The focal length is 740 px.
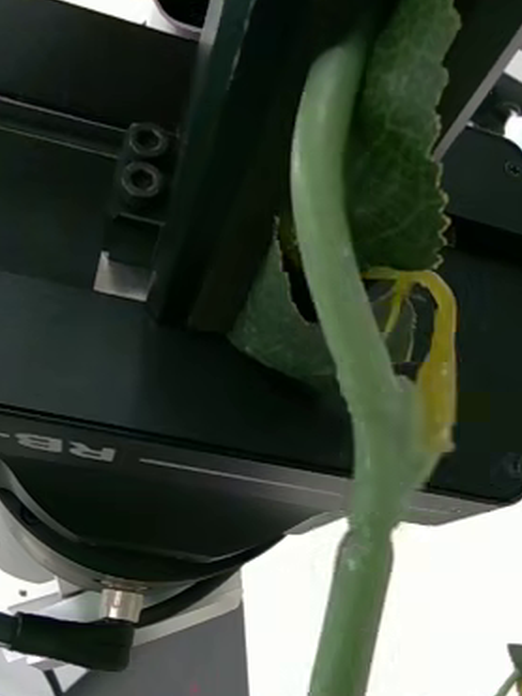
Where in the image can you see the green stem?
(346, 543)

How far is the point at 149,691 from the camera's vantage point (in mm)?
2399

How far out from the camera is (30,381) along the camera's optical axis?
0.094 meters

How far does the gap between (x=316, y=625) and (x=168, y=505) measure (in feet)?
1.753

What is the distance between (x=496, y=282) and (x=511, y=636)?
0.395 m

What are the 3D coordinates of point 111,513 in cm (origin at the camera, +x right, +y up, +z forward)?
(-2.7, -3.0, 13.4)

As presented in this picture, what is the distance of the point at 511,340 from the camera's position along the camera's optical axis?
12.0 cm

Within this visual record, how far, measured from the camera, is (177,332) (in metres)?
0.102

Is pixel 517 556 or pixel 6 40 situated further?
pixel 517 556

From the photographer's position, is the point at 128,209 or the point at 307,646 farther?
the point at 307,646

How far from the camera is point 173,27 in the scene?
0.491 feet

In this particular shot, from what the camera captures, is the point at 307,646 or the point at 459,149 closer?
the point at 459,149

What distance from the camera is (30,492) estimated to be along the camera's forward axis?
0.432ft

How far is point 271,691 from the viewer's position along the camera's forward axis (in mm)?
602

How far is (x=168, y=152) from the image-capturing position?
0.104 meters

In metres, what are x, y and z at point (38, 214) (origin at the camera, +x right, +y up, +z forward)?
(-0.032, 0.019, 0.107)

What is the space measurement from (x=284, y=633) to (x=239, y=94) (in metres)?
0.650

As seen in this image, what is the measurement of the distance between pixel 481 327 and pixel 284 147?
0.203 ft
